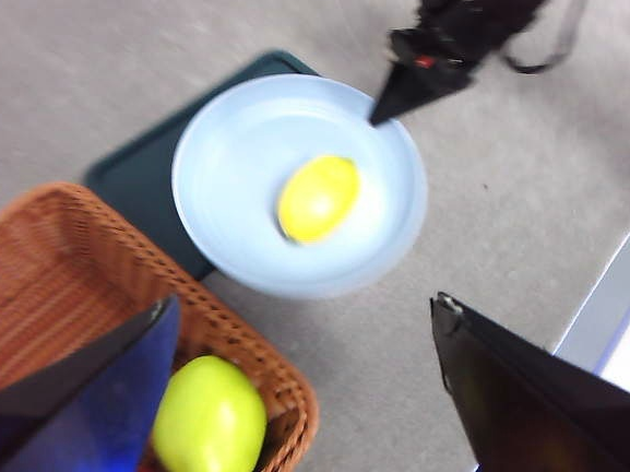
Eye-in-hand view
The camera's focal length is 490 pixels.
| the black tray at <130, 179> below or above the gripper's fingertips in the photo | above |
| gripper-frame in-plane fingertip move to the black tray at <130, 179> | left 173 mm, then down 70 mm |
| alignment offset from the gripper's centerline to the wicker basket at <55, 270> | left 217 mm, then down 127 mm |
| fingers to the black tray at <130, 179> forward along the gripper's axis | 351 mm |
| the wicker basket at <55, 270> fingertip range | 367 mm |
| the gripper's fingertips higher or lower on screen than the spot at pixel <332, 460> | higher |
